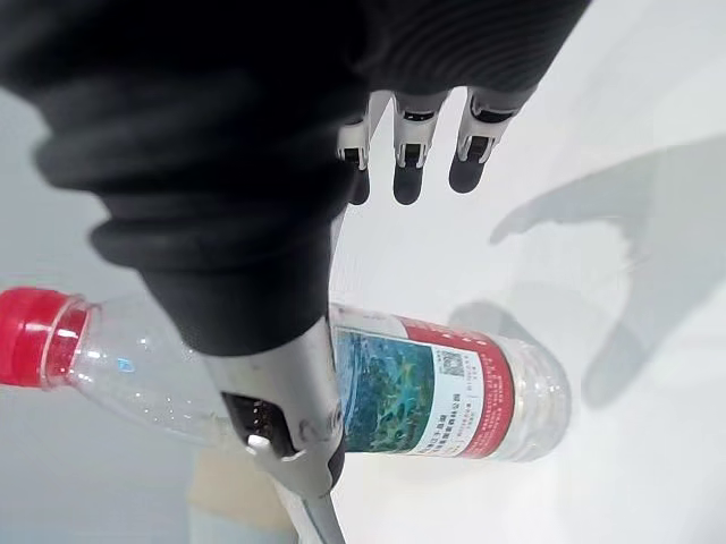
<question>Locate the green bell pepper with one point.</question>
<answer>No green bell pepper in this image.</answer>
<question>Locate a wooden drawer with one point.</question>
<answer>Not in this picture.</answer>
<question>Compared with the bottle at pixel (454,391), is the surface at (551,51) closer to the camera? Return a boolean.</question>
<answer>True</answer>
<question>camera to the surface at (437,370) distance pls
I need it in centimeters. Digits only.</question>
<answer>12.9</answer>
